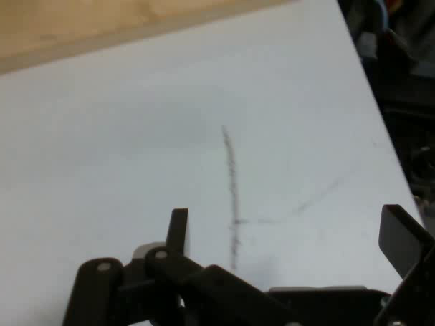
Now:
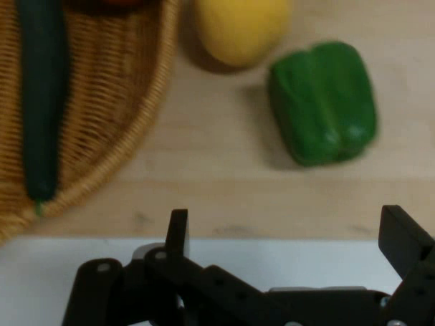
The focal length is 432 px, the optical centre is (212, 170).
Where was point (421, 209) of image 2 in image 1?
[112, 9]
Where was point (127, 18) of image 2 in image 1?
out of view
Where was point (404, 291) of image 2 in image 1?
on the gripper
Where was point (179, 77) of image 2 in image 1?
out of view
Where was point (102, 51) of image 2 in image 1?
out of view
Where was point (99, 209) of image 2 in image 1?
out of view
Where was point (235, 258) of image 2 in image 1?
out of view
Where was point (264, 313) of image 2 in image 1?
on the gripper
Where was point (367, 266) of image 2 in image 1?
[68, 72]
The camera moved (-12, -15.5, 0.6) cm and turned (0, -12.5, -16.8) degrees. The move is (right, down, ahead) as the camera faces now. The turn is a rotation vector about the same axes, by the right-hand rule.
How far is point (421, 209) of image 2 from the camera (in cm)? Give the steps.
Match in image 1: (112, 9)
Lens distortion: small
With the camera's turn undone = (112, 9) rotated by (0, 12.5, 16.8) degrees = (256, 3)
Shift in y = 3 − 209 = -206 px
Pixels from centre = 3 − 170 = -167 px
Depth = (focal length × move down − pixels from centre × move ahead) ÷ shift = (432 × (-15.5) − (-167) × 0.6) ÷ (-206) = (-6696 − (-100.2)) ÷ (-206) = -6595.8 ÷ (-206) = 32.0 cm
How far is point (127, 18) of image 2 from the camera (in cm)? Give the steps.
Match in image 1: out of view, so can't triangulate
Depth ≈ 38.0 cm
